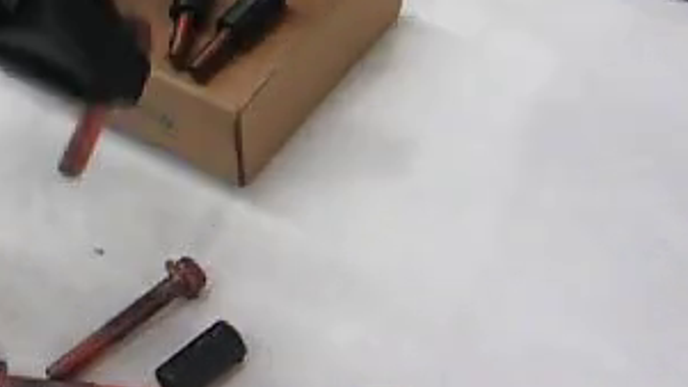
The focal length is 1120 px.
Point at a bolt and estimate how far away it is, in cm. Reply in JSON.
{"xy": [184, 280], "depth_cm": 45.7}
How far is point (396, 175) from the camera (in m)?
0.506
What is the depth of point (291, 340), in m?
0.451
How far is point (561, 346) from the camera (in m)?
0.449
